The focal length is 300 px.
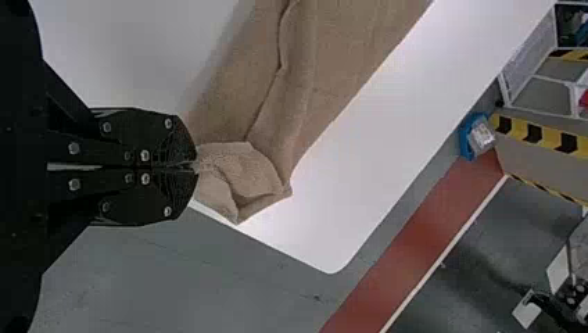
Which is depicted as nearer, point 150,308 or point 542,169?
point 150,308

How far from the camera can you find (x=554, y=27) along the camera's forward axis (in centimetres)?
201.0

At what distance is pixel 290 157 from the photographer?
39.4 cm

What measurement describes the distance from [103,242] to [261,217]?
102.7 centimetres

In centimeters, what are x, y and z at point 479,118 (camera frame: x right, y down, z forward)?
(121.8, -31.4, 201.8)

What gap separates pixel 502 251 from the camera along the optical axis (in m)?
3.628

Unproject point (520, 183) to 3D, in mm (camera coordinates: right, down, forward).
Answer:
(2284, 192, 3066)

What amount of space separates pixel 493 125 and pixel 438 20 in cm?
212.4

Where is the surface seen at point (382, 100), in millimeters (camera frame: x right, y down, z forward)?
(132, -102, 475)

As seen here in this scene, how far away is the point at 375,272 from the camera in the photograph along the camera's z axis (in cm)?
227.3

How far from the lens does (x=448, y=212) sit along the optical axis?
250.5 cm

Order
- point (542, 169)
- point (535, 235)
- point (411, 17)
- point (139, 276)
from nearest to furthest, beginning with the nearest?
point (411, 17) → point (139, 276) → point (542, 169) → point (535, 235)

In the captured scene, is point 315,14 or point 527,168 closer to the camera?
point 315,14

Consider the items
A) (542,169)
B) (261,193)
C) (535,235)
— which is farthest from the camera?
(535,235)

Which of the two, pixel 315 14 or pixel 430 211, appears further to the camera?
pixel 430 211

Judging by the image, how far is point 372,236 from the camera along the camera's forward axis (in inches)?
81.17

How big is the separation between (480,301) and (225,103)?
4.778 meters

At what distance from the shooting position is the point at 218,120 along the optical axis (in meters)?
0.354

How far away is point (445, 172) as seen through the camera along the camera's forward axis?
223.3 centimetres

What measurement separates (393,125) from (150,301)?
54.57 inches

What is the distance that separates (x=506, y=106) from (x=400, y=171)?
2.108m

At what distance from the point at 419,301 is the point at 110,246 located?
2807mm

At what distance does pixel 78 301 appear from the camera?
1.200 meters
